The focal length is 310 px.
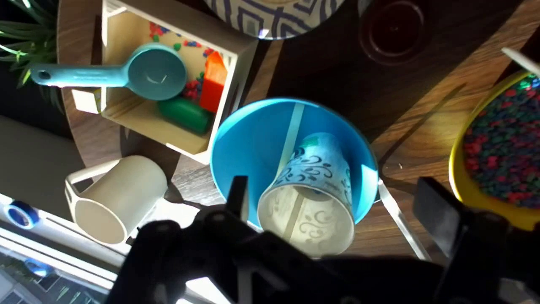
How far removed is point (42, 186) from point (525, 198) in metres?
1.24

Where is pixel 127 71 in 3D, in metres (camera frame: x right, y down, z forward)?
(-0.147, -0.083, 0.317)

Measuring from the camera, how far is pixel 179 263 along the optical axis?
0.11 metres

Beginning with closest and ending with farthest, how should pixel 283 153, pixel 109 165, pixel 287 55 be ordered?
pixel 287 55, pixel 283 153, pixel 109 165

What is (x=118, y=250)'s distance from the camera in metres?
0.97

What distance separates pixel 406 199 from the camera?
377 millimetres

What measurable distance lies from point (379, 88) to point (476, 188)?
135 mm

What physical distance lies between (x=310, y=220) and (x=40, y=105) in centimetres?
120.6

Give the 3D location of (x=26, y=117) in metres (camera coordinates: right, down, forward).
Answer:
(-0.921, -0.136, 1.163)

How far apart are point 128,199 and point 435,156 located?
369 mm

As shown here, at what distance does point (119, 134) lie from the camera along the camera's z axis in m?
0.44

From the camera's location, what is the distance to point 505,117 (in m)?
0.27

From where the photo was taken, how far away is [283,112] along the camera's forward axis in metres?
0.35

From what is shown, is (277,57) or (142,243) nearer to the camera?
(142,243)

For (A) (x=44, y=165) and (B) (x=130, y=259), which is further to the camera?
(A) (x=44, y=165)

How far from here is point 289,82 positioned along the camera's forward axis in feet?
1.11

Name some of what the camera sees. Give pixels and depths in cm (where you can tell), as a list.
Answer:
- wooden box (219, 31): 29.6 cm
- yellow bowl (489, 207)
- blue bowl (249, 144): 37.7 cm
- pale mug (122, 198): 38.7 cm
- patterned bowl (274, 19): 28.2 cm
- cup (314, 166): 28.2 cm

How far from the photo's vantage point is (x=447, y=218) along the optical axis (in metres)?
0.13
